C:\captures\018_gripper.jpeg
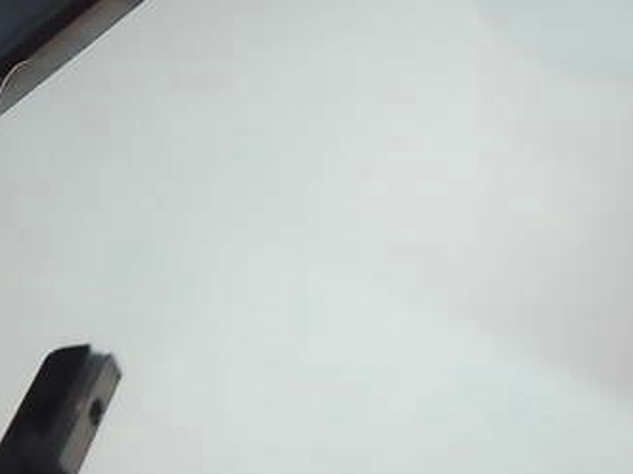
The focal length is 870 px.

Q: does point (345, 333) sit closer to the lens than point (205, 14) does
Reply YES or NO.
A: YES.
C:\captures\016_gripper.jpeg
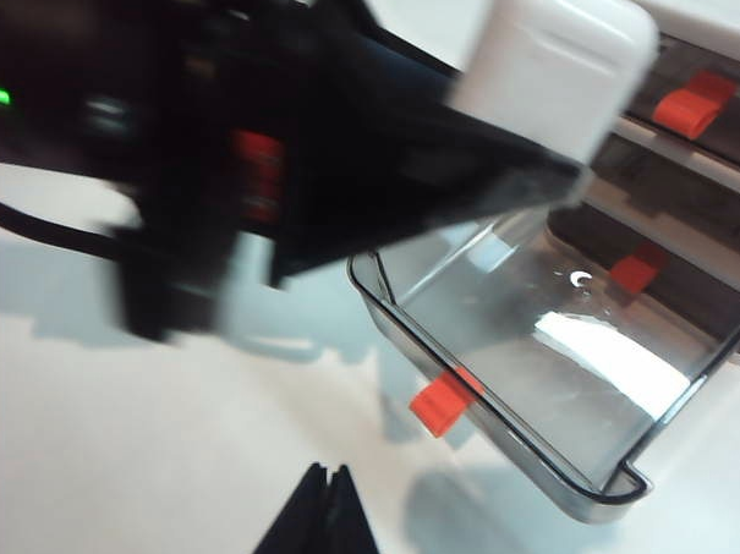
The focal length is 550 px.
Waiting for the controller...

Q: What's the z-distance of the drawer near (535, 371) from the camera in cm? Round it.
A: 28
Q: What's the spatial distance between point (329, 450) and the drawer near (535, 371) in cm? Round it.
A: 11
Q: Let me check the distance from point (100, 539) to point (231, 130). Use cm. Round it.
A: 25
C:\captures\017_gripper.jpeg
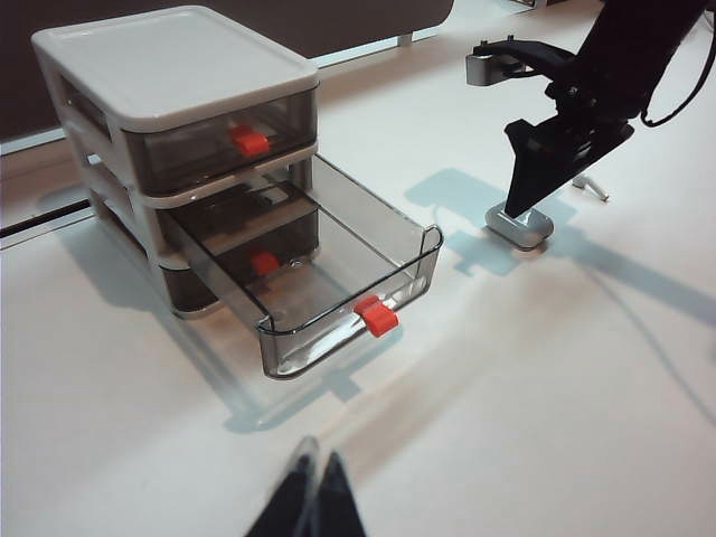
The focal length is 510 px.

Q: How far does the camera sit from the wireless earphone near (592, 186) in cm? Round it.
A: 53
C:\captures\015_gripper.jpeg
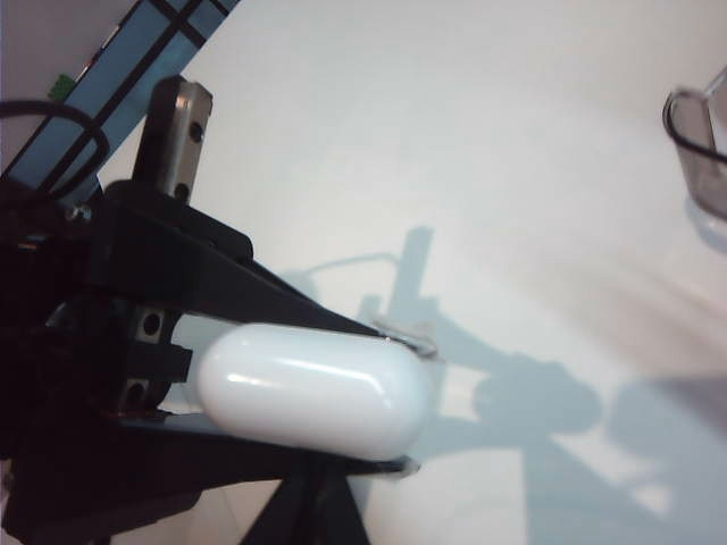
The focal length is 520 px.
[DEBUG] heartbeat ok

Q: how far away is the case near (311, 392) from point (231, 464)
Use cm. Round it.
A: 4
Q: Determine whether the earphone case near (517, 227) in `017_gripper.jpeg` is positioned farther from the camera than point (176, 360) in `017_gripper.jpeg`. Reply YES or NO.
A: YES.
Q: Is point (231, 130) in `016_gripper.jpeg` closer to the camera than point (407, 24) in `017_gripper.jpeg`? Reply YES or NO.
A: YES.
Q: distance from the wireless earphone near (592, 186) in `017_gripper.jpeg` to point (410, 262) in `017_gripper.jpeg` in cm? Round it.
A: 33
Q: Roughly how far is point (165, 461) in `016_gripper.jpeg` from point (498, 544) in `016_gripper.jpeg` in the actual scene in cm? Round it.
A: 17
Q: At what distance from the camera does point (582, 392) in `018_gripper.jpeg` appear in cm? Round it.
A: 35
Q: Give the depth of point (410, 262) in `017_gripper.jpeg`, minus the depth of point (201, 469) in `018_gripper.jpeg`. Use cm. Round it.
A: -10
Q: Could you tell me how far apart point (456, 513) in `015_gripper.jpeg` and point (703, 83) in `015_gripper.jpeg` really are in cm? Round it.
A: 24
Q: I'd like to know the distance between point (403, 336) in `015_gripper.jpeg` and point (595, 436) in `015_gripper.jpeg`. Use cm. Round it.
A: 11
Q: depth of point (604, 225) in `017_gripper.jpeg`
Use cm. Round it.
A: 49
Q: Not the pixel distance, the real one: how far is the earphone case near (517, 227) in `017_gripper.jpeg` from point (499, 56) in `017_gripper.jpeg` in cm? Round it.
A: 14
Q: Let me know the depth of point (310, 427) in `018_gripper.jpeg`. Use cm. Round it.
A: 38
